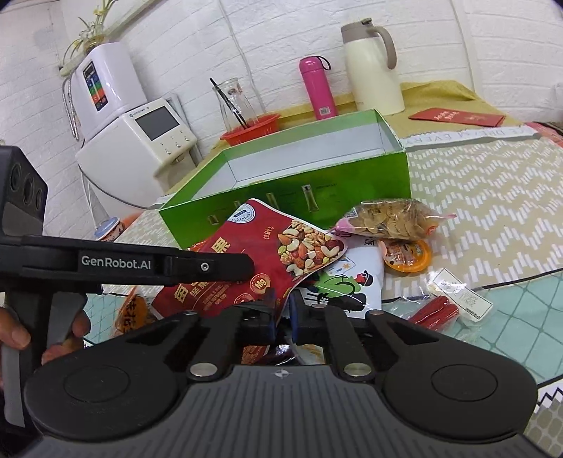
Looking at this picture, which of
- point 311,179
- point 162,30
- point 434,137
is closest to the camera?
point 311,179

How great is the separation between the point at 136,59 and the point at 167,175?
511 mm

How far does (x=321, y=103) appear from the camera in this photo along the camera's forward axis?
0.644 metres

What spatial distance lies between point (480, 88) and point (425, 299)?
2.476ft

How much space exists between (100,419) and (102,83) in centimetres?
93.4

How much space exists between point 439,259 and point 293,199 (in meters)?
0.138

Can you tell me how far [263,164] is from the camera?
1.471 feet

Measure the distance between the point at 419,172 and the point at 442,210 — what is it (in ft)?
0.294

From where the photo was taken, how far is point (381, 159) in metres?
0.201

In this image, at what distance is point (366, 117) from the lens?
0.364m

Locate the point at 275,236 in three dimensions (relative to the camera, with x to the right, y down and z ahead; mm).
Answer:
(-5, 5, 193)

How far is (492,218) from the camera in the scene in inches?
7.19

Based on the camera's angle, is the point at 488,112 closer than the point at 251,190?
No

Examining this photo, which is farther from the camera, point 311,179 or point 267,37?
point 267,37

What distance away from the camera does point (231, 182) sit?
0.464 m

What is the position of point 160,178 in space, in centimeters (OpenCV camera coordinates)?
(-38.9, -16.1, 76.2)

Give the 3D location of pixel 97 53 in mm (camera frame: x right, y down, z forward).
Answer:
(-592, -563, 535)

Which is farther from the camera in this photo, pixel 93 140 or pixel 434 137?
pixel 93 140

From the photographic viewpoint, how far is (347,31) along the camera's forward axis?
1.620ft

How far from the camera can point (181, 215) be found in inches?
11.19

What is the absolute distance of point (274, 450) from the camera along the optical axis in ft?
0.105

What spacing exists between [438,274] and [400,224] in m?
0.048

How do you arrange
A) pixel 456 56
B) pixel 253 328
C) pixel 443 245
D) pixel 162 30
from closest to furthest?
1. pixel 253 328
2. pixel 443 245
3. pixel 456 56
4. pixel 162 30
